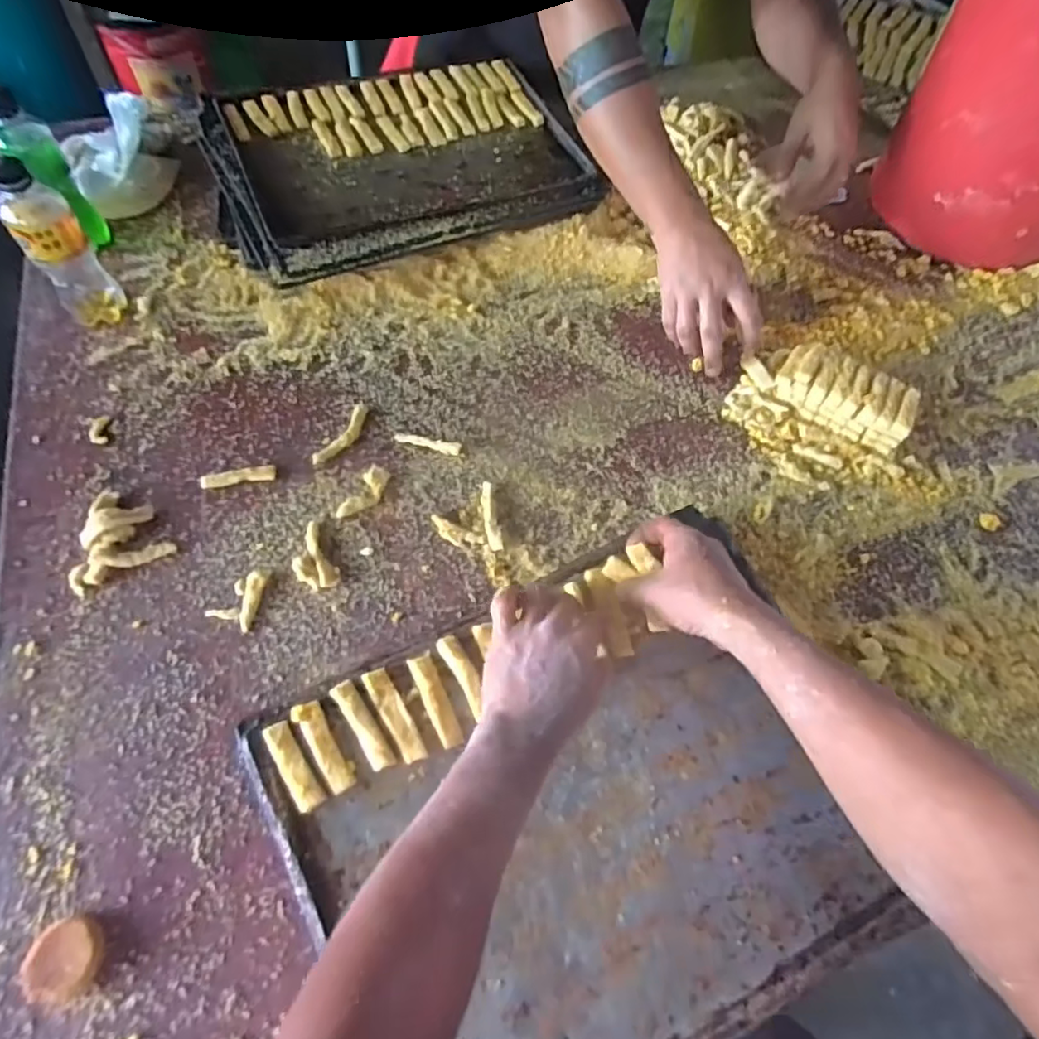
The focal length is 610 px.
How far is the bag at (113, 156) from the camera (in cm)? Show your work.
Opposite edges: (105, 95), (164, 201)
True size ≈ 15.2 cm
Size in pixels = √((164 − 105)² + (201 − 95)²) = 121 px
Depth = focal length × true size ÷ size in pixels = 610 × 15.2 ÷ 121 = 76.6 cm
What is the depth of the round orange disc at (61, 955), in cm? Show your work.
Opposite edges: (61, 919), (61, 1007)
True size ≈ 5.9 cm
Size in pixels = 1007 − 919 = 88 px
Depth = focal length × true size ÷ size in pixels = 610 × 5.9 ÷ 88 = 40.9 cm
